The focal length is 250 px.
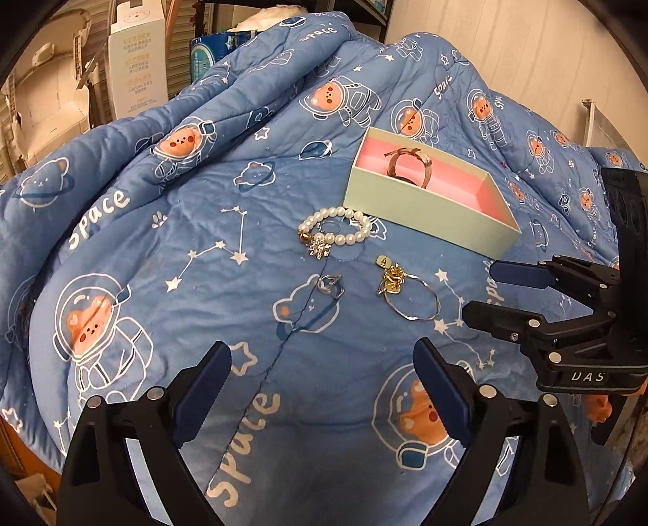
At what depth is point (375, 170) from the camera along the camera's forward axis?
0.317 metres

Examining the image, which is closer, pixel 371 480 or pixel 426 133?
pixel 371 480

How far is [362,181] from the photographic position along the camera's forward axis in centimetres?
22.4

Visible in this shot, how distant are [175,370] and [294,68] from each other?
14.15 inches

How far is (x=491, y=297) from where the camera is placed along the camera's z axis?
0.205 meters

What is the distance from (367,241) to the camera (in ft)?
0.755

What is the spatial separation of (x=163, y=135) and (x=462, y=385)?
327 millimetres

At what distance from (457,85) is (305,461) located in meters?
0.567

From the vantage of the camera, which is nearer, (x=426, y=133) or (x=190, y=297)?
(x=190, y=297)

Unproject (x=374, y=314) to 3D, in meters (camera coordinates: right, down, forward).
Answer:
(0.037, 0.031, 0.178)

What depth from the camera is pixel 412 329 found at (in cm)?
17.3

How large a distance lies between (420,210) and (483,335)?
0.133 m

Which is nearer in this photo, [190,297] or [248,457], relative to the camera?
[248,457]

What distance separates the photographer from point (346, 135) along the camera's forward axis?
317 millimetres

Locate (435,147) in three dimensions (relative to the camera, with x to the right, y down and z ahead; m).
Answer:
(0.194, -0.215, 0.357)

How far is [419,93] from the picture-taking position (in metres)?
0.303

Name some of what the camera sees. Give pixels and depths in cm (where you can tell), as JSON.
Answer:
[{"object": "silver ring", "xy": [330, 283]}, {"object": "brown-strap watch", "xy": [409, 166], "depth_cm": 33.5}, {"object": "pearl bracelet", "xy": [335, 228]}, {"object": "pale green box", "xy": [421, 208], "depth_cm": 22.7}, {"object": "blue space-bear quilt", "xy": [202, 242], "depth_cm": 18.5}]

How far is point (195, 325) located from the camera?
14.1 centimetres
